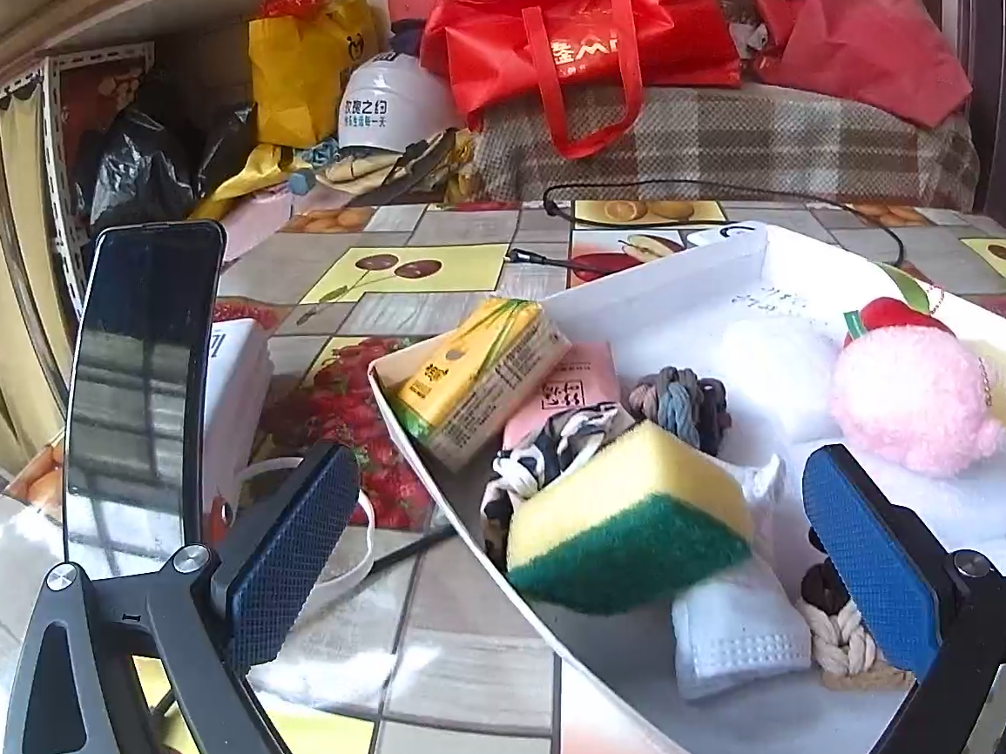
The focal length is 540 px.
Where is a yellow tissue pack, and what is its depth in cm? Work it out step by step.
Position in the image: (482, 375)
Edge pixels: (419, 443), (535, 303)
Span in pixels = sqrt((535 - 419)**2 + (443 - 303)**2) = 182 px
Real span ~ 7.0 cm
Depth = focal length * real span / span in pixels = 540 * 7.0 / 182 = 20.8 cm
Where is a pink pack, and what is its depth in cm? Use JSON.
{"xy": [569, 391], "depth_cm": 22.1}
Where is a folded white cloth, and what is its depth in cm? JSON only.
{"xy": [739, 635], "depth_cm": 11.7}
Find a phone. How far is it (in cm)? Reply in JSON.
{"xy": [139, 375], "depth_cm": 15.6}
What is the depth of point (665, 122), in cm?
65.6
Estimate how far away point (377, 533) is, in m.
0.192
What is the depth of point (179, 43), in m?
0.786
